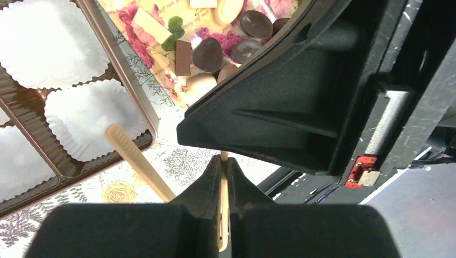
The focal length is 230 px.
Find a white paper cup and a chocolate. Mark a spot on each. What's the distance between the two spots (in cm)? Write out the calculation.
White paper cup: pixel (87, 107), depth ≈ 24.3 cm
Chocolate: pixel (255, 22), depth ≈ 24.3 cm
Difference in the image plane ≈ 19.9 cm
Depth difference = 24.3 - 24.3 = 0.0 cm
Distance = √(difference in the image plane² + depth difference²) = √(19.9² + 0.0²) = 19.9 cm
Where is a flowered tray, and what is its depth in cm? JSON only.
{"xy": [189, 22], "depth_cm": 24.3}
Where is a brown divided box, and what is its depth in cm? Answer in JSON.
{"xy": [22, 100], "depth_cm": 20.9}
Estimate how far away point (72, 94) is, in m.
0.23
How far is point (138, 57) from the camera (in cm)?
24.5
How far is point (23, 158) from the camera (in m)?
0.24
